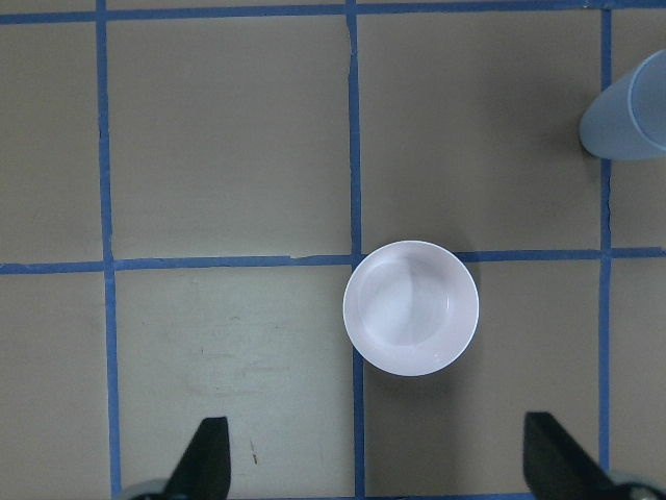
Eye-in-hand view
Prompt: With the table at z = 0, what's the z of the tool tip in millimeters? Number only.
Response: 311

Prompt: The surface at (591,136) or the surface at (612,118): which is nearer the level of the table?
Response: surface at (591,136)

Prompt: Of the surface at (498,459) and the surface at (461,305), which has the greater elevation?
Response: surface at (461,305)

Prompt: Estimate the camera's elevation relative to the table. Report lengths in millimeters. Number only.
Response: 469

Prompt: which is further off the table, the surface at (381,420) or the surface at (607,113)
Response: surface at (607,113)

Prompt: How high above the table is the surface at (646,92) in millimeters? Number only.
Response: 104

